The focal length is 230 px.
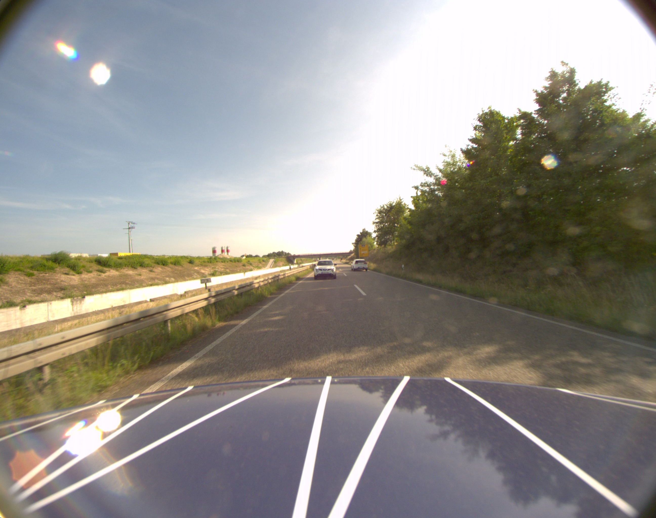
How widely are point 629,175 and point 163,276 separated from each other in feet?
236

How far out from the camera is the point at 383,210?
164 ft

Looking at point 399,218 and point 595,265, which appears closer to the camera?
point 595,265

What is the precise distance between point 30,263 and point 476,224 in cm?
6317

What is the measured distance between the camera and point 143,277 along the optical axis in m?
51.9

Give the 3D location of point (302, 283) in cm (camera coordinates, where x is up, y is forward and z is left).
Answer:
(-157, 1663, 198)

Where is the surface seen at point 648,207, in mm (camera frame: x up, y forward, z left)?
(1786, 7597, -10523)

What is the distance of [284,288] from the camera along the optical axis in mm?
13609

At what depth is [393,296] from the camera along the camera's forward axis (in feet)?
32.2

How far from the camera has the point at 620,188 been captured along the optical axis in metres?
8.78

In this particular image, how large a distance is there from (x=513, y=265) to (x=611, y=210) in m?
4.58

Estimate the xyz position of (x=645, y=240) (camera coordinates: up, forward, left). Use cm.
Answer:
(66, 726, -998)

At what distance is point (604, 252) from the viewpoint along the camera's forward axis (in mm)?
8443

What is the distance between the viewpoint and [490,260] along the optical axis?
14.3 m

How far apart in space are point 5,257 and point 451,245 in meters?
59.8

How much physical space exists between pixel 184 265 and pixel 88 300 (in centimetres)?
4674

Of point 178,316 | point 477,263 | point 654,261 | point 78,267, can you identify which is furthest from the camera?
point 78,267

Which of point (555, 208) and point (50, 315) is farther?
point (50, 315)

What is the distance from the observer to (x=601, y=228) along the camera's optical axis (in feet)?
27.4

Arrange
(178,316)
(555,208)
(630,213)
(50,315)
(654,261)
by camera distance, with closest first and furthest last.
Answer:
(178,316), (654,261), (630,213), (555,208), (50,315)

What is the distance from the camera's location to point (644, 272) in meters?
7.02

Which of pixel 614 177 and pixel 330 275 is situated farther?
pixel 330 275

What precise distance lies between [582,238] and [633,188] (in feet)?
7.44
